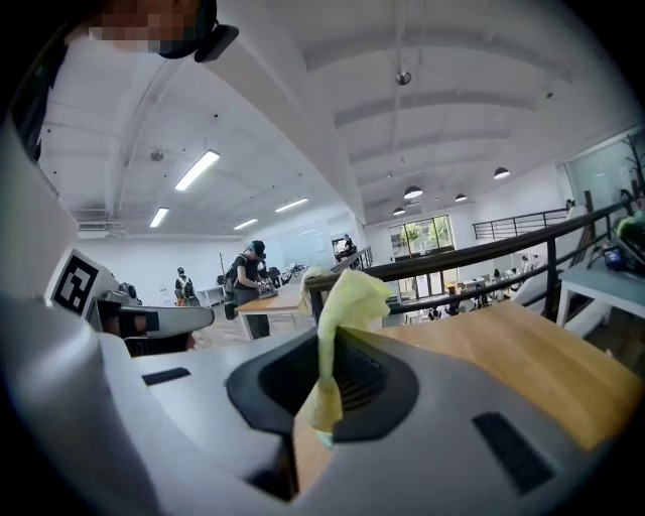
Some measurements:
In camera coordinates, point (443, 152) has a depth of 3.38 m.
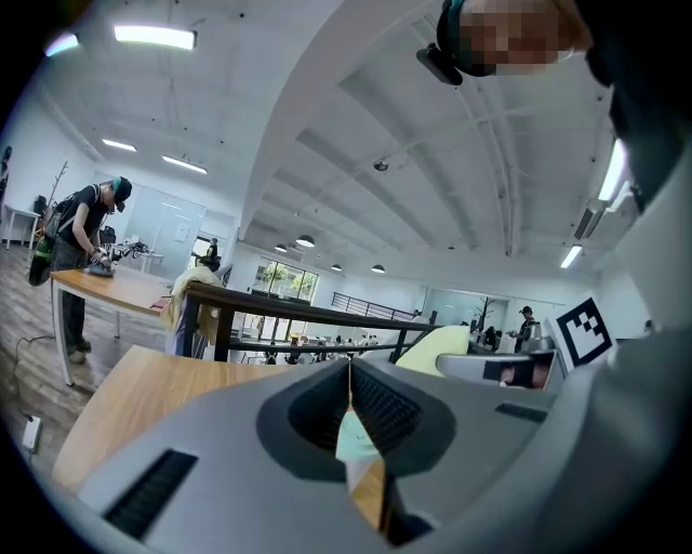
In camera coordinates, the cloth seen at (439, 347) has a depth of 0.19 m.
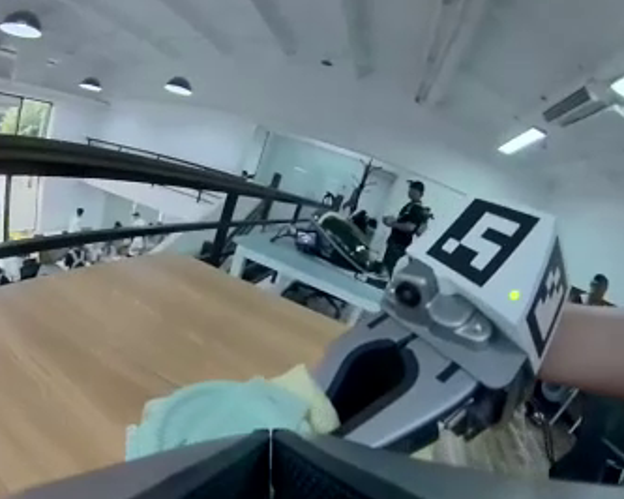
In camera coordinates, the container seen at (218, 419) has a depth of 0.11 m.
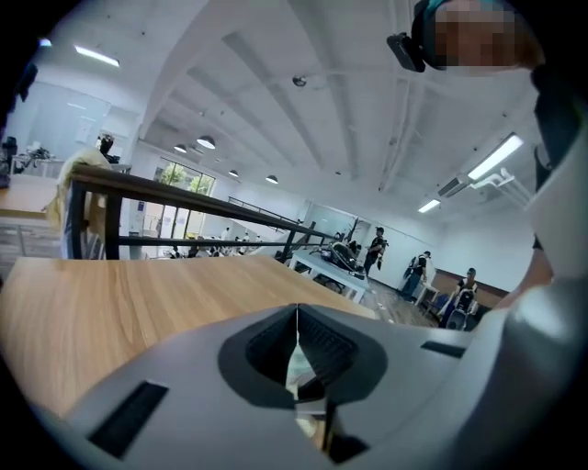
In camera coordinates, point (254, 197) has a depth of 6.37 m.
